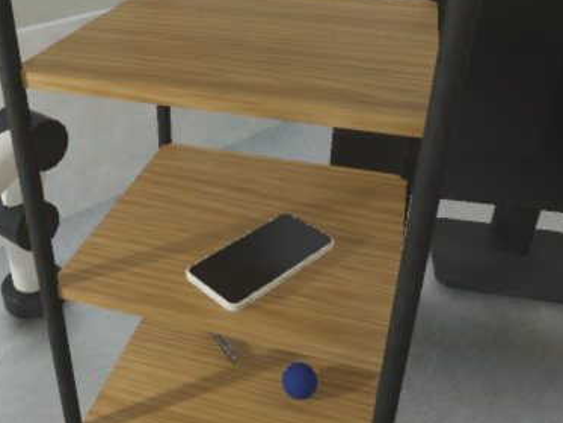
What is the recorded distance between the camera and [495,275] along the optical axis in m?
0.934

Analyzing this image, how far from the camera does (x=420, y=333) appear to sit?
84.2cm

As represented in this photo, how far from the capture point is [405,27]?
1.760ft

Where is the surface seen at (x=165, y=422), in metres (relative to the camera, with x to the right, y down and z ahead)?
(-0.129, 0.230, 0.682)

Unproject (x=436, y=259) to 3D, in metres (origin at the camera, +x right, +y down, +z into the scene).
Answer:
(0.230, 0.068, 0.958)

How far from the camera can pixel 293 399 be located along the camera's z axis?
72.2 cm

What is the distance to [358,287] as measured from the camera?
1.865 ft

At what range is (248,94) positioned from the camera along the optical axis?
0.404 m

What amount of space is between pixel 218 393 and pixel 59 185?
455 millimetres

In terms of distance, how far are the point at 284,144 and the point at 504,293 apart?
52.7 centimetres

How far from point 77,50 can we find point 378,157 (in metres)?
0.538

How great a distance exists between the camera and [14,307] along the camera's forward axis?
793 mm

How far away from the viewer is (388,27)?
0.535 m
